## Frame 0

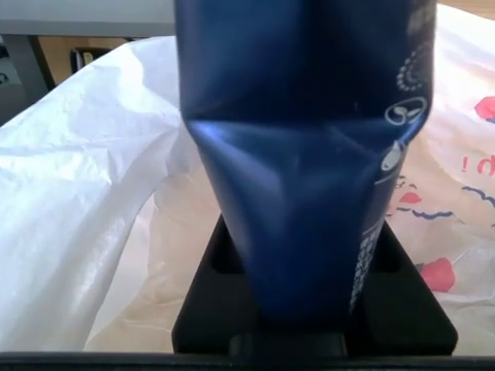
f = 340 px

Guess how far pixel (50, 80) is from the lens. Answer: Approximately 0.513 m.
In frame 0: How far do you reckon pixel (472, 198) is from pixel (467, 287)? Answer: Approximately 0.055 m.
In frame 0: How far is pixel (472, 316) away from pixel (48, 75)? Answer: Approximately 0.580 m.
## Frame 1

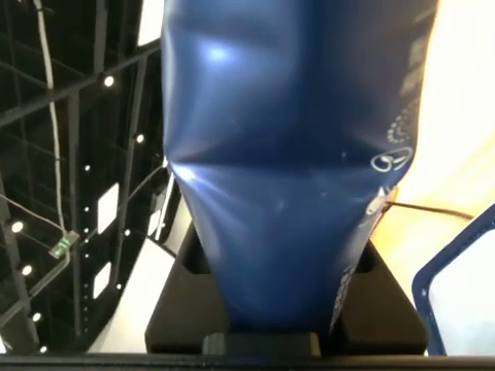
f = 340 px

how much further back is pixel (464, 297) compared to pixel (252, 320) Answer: Approximately 0.137 m.
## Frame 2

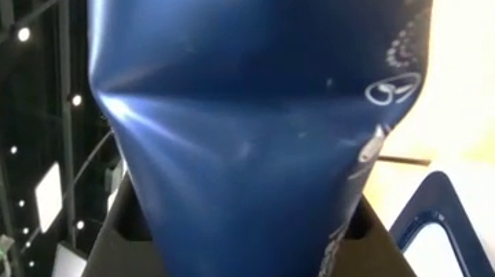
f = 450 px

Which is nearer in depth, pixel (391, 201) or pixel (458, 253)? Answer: Pixel (458, 253).
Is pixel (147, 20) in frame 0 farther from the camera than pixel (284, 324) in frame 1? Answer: Yep.
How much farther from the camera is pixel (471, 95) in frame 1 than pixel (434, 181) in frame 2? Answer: 0.226 m.
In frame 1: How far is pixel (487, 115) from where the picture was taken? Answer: Approximately 0.394 m.
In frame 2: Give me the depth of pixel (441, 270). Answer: Approximately 0.156 m.
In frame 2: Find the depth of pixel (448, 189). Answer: Approximately 0.153 m.
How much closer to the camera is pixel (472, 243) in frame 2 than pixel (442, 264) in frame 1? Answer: 0.082 m.
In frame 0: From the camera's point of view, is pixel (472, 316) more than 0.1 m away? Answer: Yep.
